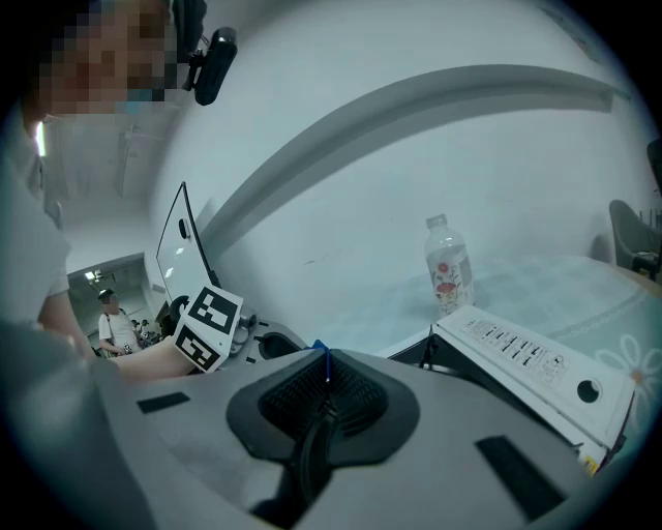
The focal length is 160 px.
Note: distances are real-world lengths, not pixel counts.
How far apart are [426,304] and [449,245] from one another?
237 mm

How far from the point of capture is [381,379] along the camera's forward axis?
0.061 m

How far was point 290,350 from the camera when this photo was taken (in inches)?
8.85

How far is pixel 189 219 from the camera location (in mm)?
644

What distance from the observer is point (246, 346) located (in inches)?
7.12

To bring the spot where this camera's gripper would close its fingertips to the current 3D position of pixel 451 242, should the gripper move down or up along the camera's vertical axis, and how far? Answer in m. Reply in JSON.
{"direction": "up", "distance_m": 0.103}

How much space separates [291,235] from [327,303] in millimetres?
418

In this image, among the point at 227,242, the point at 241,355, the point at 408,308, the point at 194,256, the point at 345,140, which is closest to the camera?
the point at 241,355

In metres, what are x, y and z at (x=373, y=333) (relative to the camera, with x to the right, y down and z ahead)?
(0.112, 0.174, 0.405)

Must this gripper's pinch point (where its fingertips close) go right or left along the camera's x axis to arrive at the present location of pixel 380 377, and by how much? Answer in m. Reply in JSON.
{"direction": "right", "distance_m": 0.029}

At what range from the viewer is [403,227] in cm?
60.9

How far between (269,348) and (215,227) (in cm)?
109.0

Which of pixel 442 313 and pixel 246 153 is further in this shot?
pixel 246 153

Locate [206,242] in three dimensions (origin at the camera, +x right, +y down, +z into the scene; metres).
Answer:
(-1.035, -0.226, 1.068)

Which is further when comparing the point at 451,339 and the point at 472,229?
the point at 472,229

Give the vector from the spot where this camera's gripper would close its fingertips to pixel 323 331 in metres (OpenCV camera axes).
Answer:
(-0.028, 0.168, 0.434)

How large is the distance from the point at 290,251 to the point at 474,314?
811mm

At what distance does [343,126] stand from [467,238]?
2.289 ft

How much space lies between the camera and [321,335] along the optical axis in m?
0.516

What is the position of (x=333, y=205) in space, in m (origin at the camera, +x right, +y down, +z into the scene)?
(0.003, -0.298, 0.688)

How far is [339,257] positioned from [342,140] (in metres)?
0.546

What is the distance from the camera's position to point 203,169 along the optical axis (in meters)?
0.742

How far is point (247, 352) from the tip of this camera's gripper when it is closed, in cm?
13.7

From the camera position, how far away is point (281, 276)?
90.8 cm

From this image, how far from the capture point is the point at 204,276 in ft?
2.310

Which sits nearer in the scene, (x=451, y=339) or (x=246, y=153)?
(x=451, y=339)

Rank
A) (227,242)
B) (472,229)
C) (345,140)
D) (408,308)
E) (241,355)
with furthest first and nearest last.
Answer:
1. (227,242)
2. (345,140)
3. (472,229)
4. (408,308)
5. (241,355)
